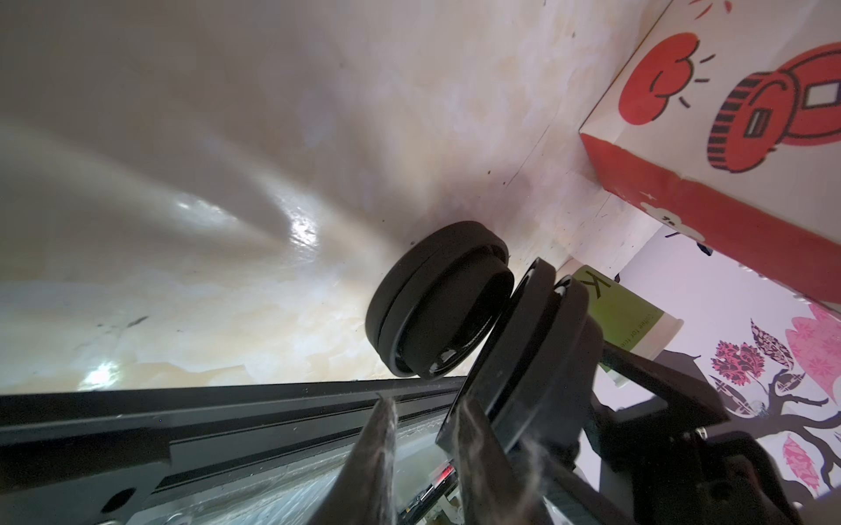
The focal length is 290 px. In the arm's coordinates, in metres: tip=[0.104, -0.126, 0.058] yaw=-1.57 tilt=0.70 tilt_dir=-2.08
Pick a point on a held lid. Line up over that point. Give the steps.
Held lid: pixel (541, 350)
Going straight down, the gripper lands at: (344, 296)
Gap right in the picture ≈ 0.039 m
Gap up in the picture ≈ 0.014 m (measured parallel to the ground, though from here the point appears below the landing spot)
Picture right, in the arm's axes = (cos(yaw), sin(yaw)) = (cos(-1.57), sin(-1.57)) = (0.001, -1.000)
Picture up, in the arm's axes = (-sin(yaw), cos(yaw)) = (1.000, 0.001)
Move = gap right × picture right + gap up × picture up = 0.039 × (0.001, -1.000) + 0.014 × (1.000, 0.001) = (0.014, -0.039) m
New position = tip + move = (0.104, -0.126) + (0.014, -0.039) = (0.118, -0.165) m
Length of the move = √(0.014² + (-0.039)²) = 0.041 m
Lined up to begin with (within 0.02 m)? 0.041 ≥ 0.02, so no
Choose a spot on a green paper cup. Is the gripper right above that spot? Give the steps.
Green paper cup: pixel (632, 318)
Going straight down, the gripper lands at: (344, 296)
Gap right in the picture ≈ 0.237 m
Gap up in the picture ≈ -0.140 m
Picture right, in the arm's axes = (cos(yaw), sin(yaw)) = (cos(-1.57), sin(-1.57)) = (0.001, -1.000)
Picture up, in the arm's axes = (-sin(yaw), cos(yaw)) = (1.000, 0.001)
Move = gap right × picture right + gap up × picture up = 0.237 × (0.001, -1.000) + (-0.140) × (1.000, 0.001) = (-0.140, -0.237) m
New position = tip + move = (0.104, -0.126) + (-0.140, -0.237) = (-0.036, -0.363) m
Length of the move = √((-0.140)² + (-0.237)²) = 0.275 m
Lined up (within 0.02 m)? 0.275 ≥ 0.02, so no
